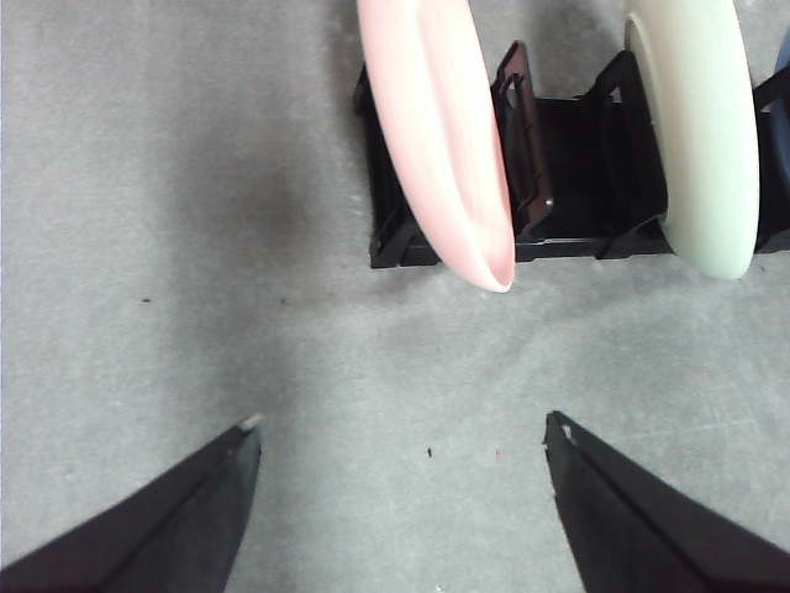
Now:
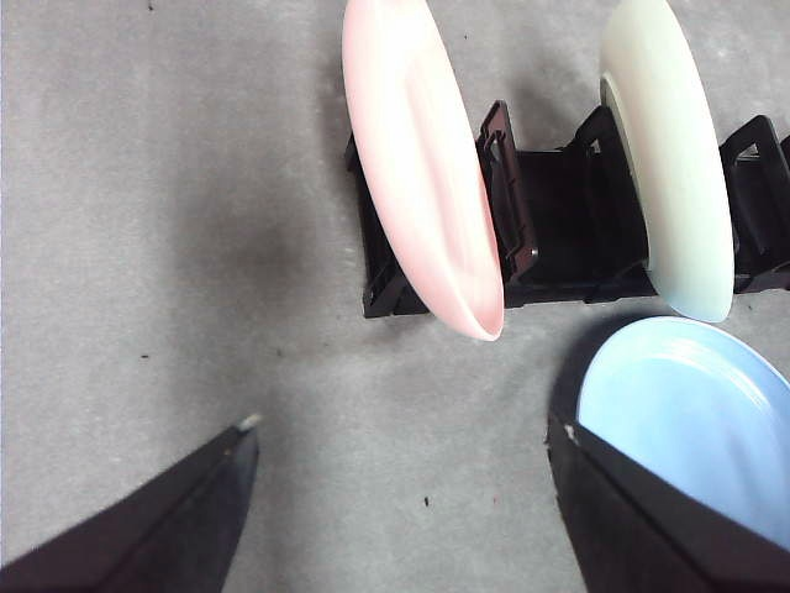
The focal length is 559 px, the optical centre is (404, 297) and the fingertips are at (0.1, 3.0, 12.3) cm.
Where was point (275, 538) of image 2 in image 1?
[278, 484]
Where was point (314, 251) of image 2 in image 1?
[319, 198]
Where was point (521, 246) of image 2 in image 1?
[535, 196]
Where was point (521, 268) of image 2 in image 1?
[534, 219]
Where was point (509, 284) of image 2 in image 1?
[520, 236]
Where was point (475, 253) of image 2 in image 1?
[487, 203]
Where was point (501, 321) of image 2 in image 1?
[512, 273]
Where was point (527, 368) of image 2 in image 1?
[535, 324]
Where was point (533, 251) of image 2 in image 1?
[548, 201]
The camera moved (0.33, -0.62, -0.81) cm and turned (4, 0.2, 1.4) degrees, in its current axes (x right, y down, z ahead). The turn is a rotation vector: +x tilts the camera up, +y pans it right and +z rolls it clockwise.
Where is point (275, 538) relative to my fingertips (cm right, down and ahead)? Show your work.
In image 1: (278, 484)
Lens distortion: small
Without the rotation = (278, 484) rotated by (-4, -0.2, -1.4) degrees = (278, 532)
Parallax in y = 532 - 538 = -6 px, too small to triangulate
Estimated depth ~ 30.1 cm
Right of the camera = (x - centre x) * depth / focal length = (275 - 404) * 30.1 / 559 = -6.9 cm
Down from the camera = (y - centre y) * depth / focal length = (538 - 297) * 30.1 / 559 = 13.0 cm
From the fingertips = (right, down, depth) - fingertips = (-6.9, 13.0, 30.1) - (0.1, 3.0, 12.3) = (-7.0, 10.0, 17.8) cm
Between the fingers? no
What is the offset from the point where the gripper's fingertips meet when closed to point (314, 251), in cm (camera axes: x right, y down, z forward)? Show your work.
In image 1: (319, 198)
Lens distortion: small
Without the rotation = (319, 198) rotated by (-4, -0.2, -1.4) degrees = (316, 240)
Parallax in y = 240 - 251 = -11 px
Pixels from centre = 240 - 297 = -57 px
Depth = (focal length * move down - pixels from centre * move ahead) / parallax = (559 * (-0.62) - (-57) * (-0.81)) / (-11) = (-346.58 - 46.17) / (-11) = -392.75 / (-11) = 35.7 cm
Right of the camera = (x - centre x) * depth / focal length = (314 - 404) * 35.7 / 559 = -5.7 cm
Down from the camera = (y - centre y) * depth / focal length = (251 - 297) * 35.7 / 559 = -2.9 cm
From the fingertips = (right, down, depth) - fingertips = (-5.7, -2.9, 35.7) - (0.1, 3.0, 12.3) = (-5.8, -5.9, 23.4) cm
Between the fingers? no
